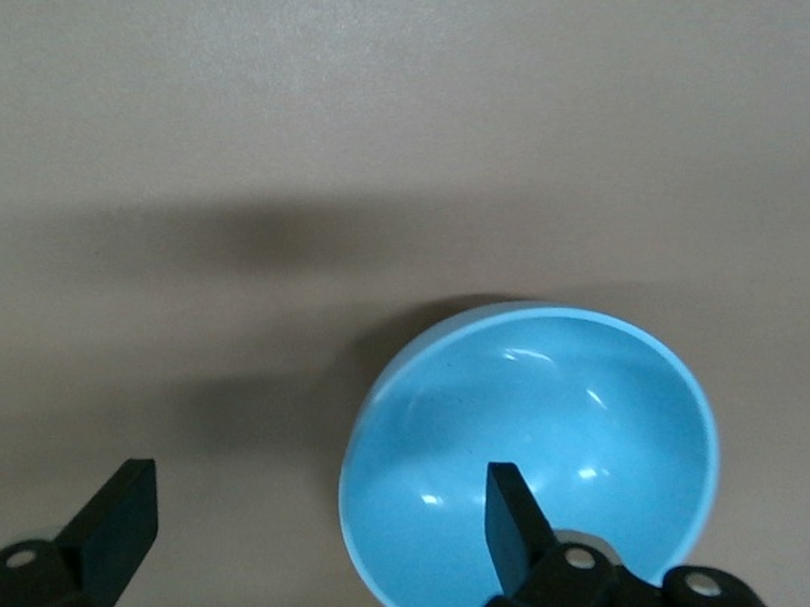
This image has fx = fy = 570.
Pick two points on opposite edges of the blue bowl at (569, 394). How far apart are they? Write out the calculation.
Real span ≈ 12.8 cm
Edge pixels: (342, 473), (713, 426)
Apparent span = √((713 − 342)² + (473 − 426)²) = 374 px
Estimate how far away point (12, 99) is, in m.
0.197
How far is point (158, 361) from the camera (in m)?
0.226
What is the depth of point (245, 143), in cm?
20.7
